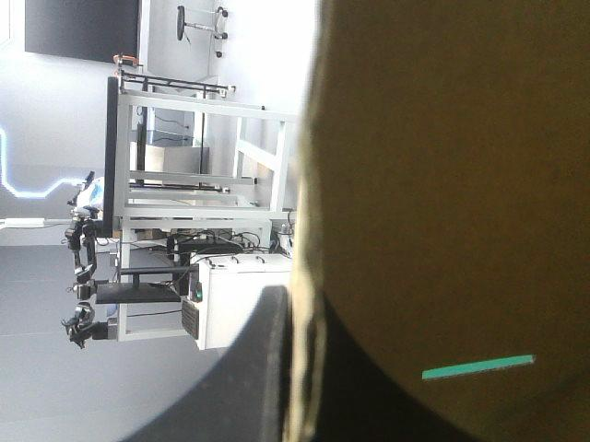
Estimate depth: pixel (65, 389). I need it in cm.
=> approximately 338.1 centimetres
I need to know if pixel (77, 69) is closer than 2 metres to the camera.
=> no
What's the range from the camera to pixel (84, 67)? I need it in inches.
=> approximately 172.0 inches
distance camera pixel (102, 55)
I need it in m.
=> approximately 4.359 metres
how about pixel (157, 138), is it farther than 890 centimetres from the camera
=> no
